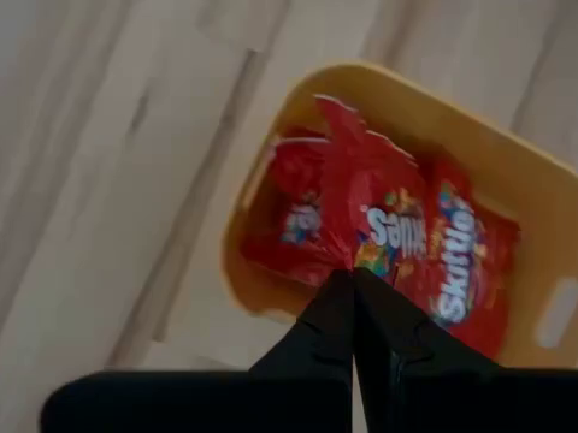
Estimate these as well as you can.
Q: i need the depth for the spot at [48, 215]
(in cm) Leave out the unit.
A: 19
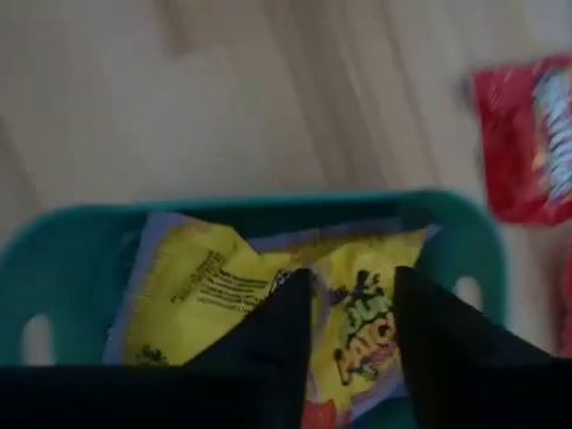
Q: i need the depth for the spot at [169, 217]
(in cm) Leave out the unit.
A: 13
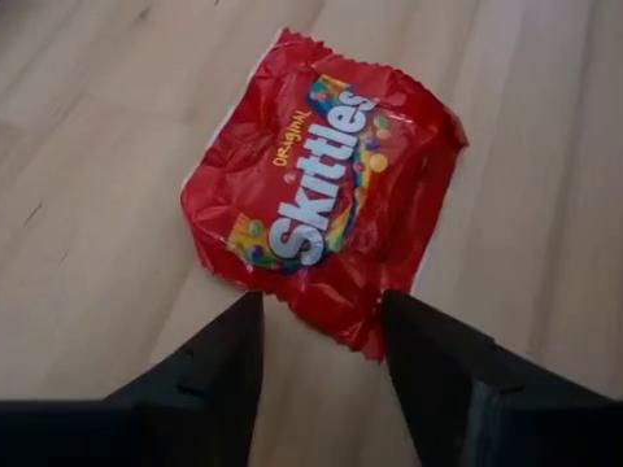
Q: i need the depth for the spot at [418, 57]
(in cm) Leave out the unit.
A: 14
